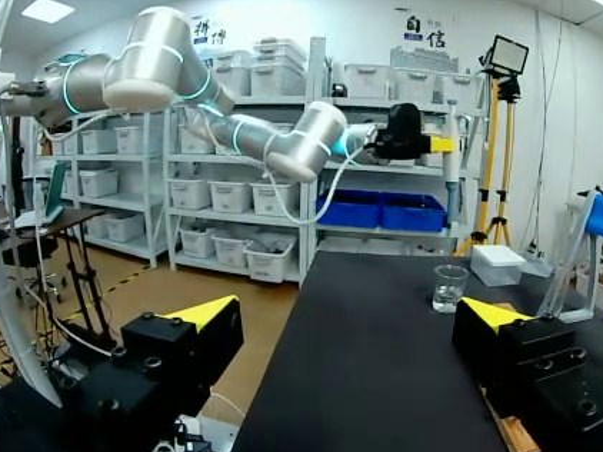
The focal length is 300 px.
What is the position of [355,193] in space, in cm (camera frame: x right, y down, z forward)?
(43.0, -25.9, 239.4)

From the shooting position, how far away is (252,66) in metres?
1.894

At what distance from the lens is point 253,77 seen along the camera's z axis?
1921mm

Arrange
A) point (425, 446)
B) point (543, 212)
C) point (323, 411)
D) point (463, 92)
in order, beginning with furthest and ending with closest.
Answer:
point (543, 212) → point (463, 92) → point (323, 411) → point (425, 446)

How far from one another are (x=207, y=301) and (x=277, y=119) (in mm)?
1507

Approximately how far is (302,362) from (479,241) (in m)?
1.742

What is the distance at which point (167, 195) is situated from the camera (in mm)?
2287

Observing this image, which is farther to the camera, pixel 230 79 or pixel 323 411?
pixel 230 79

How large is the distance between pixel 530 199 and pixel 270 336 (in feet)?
7.966

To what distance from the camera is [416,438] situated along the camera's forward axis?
26.7 cm

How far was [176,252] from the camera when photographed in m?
2.516

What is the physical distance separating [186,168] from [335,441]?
9.012 ft

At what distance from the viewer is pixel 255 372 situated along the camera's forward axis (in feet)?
4.509

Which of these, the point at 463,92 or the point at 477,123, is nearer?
the point at 463,92

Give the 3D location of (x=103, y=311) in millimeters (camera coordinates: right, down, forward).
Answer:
(-1389, 611, 1701)

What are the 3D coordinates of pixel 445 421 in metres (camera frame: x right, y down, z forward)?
(0.161, 0.247, 0.282)

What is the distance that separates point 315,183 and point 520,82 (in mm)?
2051

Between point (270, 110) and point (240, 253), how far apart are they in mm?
1167

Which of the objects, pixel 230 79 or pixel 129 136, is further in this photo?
pixel 129 136

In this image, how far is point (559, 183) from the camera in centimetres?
203.2

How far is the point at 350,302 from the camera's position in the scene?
1.963 feet

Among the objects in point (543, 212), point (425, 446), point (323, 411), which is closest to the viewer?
point (425, 446)

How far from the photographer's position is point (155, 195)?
2.687 meters
